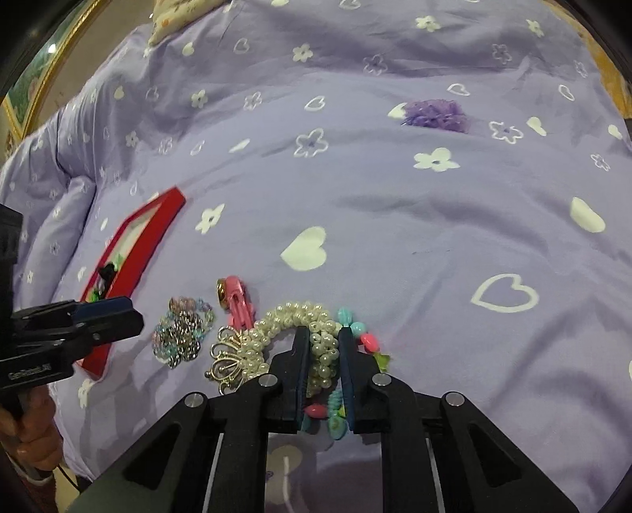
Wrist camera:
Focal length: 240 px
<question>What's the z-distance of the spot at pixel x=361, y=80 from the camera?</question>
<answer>Approximately 12.5in</answer>
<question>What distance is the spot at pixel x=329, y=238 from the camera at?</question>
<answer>Approximately 7.0in</answer>
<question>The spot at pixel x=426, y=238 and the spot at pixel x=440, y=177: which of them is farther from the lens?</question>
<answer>The spot at pixel x=440, y=177</answer>
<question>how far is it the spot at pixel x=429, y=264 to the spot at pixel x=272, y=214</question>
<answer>Approximately 5.6in</answer>
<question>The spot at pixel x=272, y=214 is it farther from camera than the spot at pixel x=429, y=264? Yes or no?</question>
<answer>Yes</answer>
